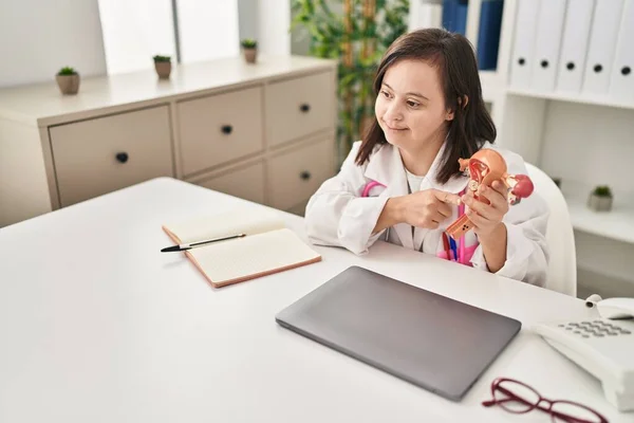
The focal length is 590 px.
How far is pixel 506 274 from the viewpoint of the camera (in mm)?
1049

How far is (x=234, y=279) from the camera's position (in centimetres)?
101

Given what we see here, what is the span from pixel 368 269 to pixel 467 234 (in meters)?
0.22

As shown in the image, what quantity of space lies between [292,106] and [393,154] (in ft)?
3.56

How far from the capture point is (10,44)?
6.02 feet

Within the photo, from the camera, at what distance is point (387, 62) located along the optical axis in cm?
108

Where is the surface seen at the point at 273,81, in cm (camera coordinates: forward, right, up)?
(211, -16, 46)

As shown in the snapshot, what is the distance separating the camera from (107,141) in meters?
1.62

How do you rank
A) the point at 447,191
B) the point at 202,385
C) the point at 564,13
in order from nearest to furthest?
the point at 202,385 → the point at 447,191 → the point at 564,13

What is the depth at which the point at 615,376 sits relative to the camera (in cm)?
70

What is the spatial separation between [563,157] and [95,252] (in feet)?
6.13

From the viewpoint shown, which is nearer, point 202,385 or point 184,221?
point 202,385

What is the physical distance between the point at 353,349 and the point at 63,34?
5.45 ft

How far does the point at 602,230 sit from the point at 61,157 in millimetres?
1683

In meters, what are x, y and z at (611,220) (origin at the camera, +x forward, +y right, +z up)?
(2.03, 1.01, -0.03)

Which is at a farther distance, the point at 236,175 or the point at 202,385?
the point at 236,175

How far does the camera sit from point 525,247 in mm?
1030

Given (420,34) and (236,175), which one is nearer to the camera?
(420,34)

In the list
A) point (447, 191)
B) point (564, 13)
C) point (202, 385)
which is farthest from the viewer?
point (564, 13)

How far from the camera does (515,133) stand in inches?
87.0

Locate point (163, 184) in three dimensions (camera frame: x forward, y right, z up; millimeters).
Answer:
(1475, -384, 67)

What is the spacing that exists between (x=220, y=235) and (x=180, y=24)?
162 cm

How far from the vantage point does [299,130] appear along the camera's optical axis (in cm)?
230
